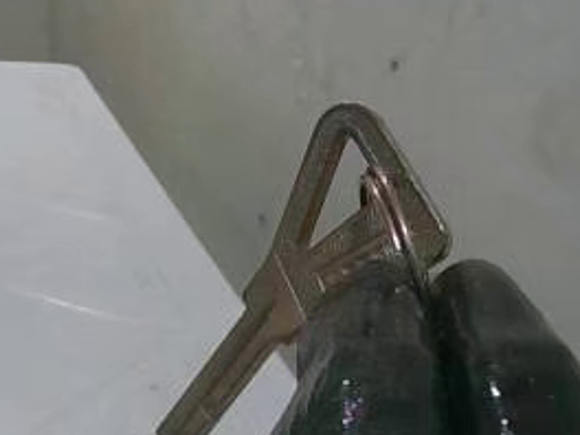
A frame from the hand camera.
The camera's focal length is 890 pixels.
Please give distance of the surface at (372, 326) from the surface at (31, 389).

The direct distance between the surface at (372, 326) and the surface at (31, 389) works out to 12.5 in.

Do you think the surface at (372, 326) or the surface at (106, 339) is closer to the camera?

For the surface at (372, 326) versus the surface at (106, 339), closer to the camera is the surface at (372, 326).

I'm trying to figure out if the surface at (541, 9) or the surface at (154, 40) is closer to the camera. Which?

Measured from the camera, the closer of the surface at (541, 9) and the surface at (154, 40) is the surface at (541, 9).

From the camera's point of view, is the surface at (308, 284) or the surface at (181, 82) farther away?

Between the surface at (308, 284) and the surface at (181, 82), the one that lies farther from the camera is the surface at (181, 82).

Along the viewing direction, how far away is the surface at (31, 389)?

The surface at (31, 389) is at a depth of 14.5 in.

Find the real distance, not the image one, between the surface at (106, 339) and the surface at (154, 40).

The actual distance between the surface at (106, 339) and the surface at (154, 40) is close to 24.8 in.

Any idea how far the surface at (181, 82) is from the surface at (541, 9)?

The surface at (541, 9) lies at a distance from the surface at (181, 82) of about 22.1 in.

